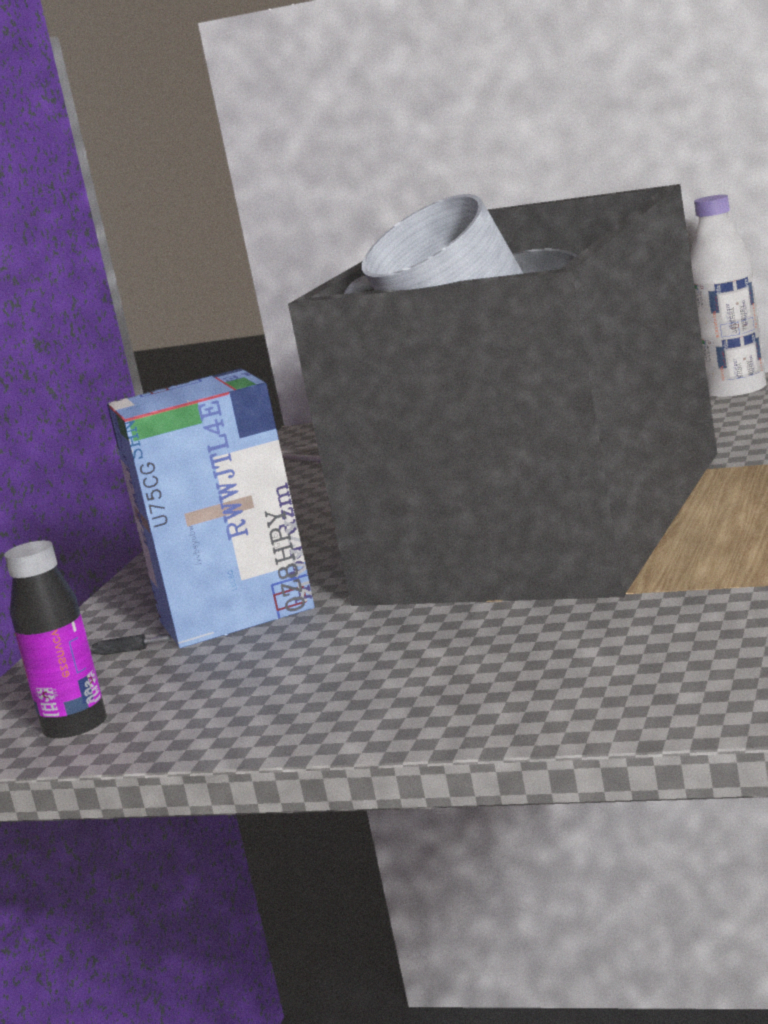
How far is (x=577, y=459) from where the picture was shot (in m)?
1.119

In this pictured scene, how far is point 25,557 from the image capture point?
1064 mm

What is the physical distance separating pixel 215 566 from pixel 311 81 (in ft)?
2.140

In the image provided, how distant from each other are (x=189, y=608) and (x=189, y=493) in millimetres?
82

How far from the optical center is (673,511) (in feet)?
4.153

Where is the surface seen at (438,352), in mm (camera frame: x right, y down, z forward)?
(36, -104, 1130)

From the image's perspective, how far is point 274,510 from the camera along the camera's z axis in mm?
1207

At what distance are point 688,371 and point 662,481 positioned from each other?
12.5 cm

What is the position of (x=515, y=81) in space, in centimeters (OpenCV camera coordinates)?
(12.3, -40.2, 161.4)

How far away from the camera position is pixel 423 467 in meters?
1.163

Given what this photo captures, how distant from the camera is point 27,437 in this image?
160.0cm

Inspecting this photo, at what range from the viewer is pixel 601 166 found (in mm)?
1619

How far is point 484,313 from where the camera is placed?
1.108 metres

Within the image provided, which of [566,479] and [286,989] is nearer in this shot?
[566,479]

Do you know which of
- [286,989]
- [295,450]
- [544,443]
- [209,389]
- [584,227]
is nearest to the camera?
[544,443]

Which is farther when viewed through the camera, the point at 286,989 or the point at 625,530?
the point at 286,989

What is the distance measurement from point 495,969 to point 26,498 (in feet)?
2.595
